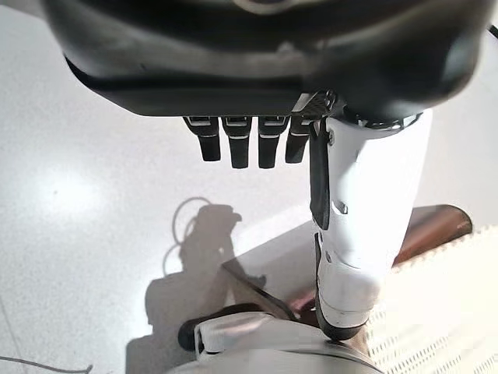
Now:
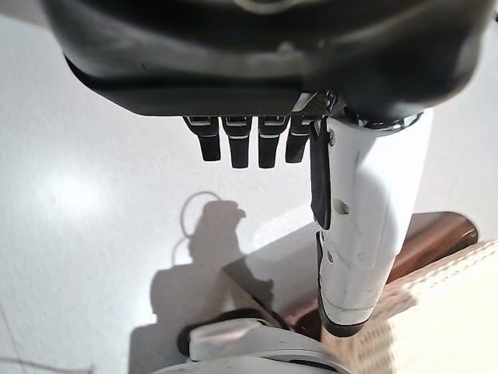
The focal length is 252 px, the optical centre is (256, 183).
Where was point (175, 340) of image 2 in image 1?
[176, 335]
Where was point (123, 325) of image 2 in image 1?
[124, 319]
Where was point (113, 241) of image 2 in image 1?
[114, 235]
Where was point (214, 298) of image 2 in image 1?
[215, 293]
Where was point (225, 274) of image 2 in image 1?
[225, 270]
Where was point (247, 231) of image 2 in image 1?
[248, 228]
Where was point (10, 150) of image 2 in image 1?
[12, 143]
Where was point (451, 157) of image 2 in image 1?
[449, 157]
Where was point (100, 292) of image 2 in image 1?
[101, 286]
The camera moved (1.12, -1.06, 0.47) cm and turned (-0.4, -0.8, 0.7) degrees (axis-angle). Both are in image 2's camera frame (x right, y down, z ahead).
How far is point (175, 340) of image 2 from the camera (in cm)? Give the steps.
Same point in image 1: (176, 335)
Lens distortion: small
Corrected for the turn = (176, 335) rotated by (0.4, 0.8, -0.7) degrees = (182, 333)
Parallax in x = 182 − 175 = 7 px, too small to triangulate
Depth ≈ 48.4 cm
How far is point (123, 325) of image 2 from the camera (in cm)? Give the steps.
Same point in image 1: (124, 319)
Lens distortion: small
Corrected for the turn = (124, 319) rotated by (0.4, 0.8, -0.7) degrees = (131, 317)
Parallax in x = 131 − 123 = 8 px, too small to triangulate
Depth ≈ 47.1 cm
